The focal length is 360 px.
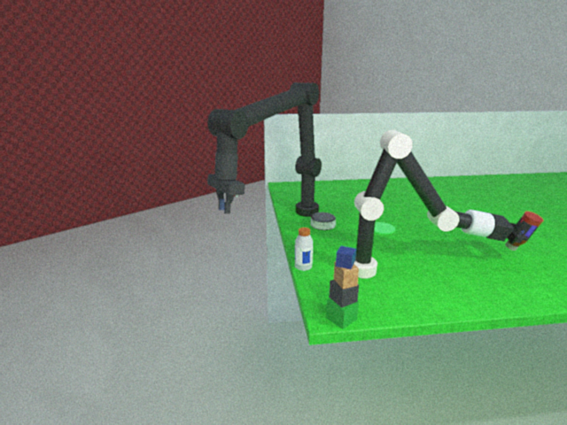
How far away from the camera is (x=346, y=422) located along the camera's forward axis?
4.755 ft

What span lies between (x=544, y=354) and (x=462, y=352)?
40.5 centimetres

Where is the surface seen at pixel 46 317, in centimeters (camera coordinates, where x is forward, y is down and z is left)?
(205.9, 60.6, 136.7)

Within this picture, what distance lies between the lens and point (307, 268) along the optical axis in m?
0.963

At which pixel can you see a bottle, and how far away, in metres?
[303,250], 0.939 metres

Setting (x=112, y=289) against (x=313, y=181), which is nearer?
(x=313, y=181)

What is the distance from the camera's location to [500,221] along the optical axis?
3.035ft

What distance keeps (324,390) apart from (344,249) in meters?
1.135

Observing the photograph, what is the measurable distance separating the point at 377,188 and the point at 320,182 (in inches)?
33.64

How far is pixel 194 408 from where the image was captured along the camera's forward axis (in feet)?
4.950

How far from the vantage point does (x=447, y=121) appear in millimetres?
1700

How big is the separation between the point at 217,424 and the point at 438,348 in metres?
1.147

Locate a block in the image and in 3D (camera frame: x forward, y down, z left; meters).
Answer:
(346, 276), at (0.713, 0.128, -0.127)

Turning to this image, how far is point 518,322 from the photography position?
2.591 feet

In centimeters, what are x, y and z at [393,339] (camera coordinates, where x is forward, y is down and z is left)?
(189.4, 67.5, -58.5)

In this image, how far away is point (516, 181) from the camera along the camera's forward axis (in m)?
1.726

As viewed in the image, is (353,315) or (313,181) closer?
(353,315)

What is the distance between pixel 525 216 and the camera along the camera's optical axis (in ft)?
3.025

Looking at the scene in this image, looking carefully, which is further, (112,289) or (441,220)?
(112,289)
